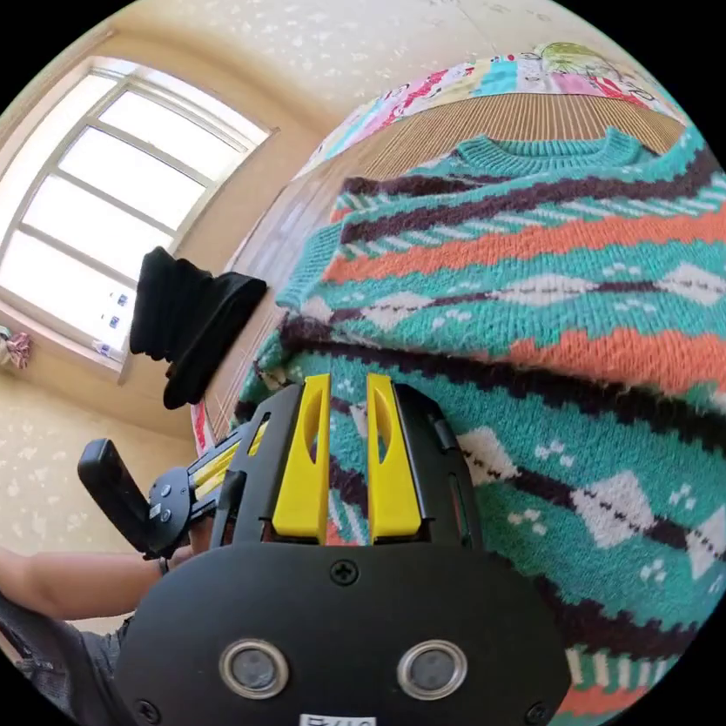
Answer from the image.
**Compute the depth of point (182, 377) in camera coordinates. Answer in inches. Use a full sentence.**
The z-distance from the camera to point (182, 377) is 16.0 in.

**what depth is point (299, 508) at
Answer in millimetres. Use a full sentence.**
Looking through the camera, point (299, 508) is about 59 mm away.

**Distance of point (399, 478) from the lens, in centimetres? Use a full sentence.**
In camera coordinates, point (399, 478) has a depth of 7.0 cm.

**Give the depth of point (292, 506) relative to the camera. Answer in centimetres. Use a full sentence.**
The camera sees point (292, 506) at a depth of 5.9 cm.

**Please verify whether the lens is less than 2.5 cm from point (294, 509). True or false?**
False.

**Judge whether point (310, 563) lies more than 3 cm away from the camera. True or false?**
True.

